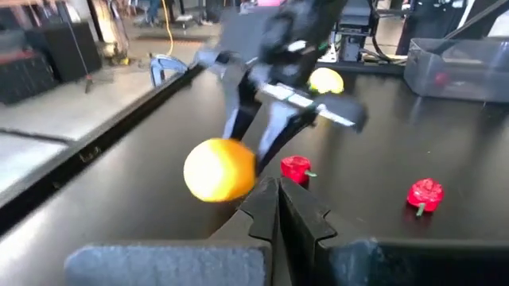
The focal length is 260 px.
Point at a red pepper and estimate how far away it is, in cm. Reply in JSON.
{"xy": [425, 197], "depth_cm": 25.4}
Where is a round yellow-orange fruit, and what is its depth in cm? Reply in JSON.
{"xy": [219, 174], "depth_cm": 21.8}
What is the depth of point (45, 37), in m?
2.580
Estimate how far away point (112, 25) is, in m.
3.736
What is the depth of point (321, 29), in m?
0.226
